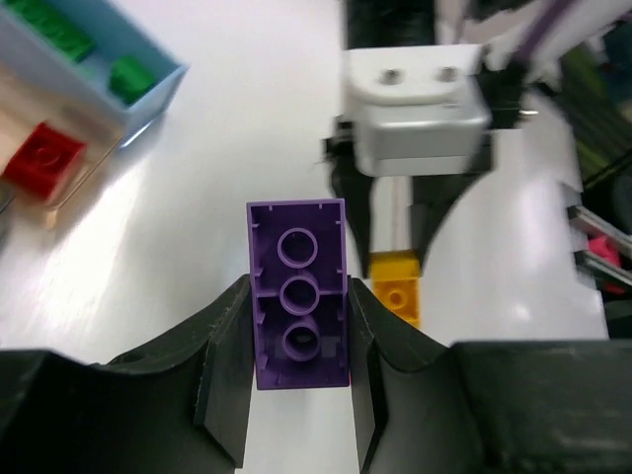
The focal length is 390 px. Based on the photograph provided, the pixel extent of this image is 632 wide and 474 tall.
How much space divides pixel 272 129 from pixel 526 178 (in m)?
0.585

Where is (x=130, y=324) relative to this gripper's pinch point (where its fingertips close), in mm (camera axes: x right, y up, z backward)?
(-150, -54, -169)

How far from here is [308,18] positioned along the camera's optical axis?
55.3 centimetres

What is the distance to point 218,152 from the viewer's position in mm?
410

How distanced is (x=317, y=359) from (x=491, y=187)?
2.152 ft

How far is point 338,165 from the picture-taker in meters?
0.196

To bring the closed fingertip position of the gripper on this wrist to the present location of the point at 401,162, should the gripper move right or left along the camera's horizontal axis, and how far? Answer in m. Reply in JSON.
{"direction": "right", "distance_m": 0.037}

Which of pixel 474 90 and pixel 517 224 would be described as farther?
pixel 517 224

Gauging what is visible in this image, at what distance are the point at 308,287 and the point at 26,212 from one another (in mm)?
276

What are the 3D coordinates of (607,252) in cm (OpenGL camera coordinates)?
(66.5, -3.5, -88.5)

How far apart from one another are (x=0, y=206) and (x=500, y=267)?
0.647m

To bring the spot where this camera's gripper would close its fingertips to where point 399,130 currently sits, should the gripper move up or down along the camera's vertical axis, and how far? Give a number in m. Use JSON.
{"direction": "up", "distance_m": 0.054}

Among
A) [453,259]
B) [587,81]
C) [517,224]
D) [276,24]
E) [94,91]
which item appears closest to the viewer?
[94,91]

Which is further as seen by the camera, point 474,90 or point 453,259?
point 453,259

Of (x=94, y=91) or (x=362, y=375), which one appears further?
(x=94, y=91)

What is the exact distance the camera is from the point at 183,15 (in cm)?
43.3

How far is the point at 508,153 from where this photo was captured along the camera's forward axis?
0.776 m

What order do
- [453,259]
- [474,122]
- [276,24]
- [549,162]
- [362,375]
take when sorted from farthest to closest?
[549,162], [453,259], [276,24], [474,122], [362,375]

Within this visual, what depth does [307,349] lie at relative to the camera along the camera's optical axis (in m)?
0.137

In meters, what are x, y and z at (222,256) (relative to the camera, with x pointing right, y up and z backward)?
(-0.095, -0.019, -0.380)

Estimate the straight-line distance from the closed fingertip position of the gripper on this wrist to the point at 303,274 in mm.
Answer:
13

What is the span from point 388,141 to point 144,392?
10.8cm

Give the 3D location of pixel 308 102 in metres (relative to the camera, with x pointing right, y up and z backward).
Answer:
(-0.015, 0.177, -0.505)

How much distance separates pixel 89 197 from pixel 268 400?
0.797 feet

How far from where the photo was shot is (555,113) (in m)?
0.992

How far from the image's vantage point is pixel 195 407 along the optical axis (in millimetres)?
72

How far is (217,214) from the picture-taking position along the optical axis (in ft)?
1.277
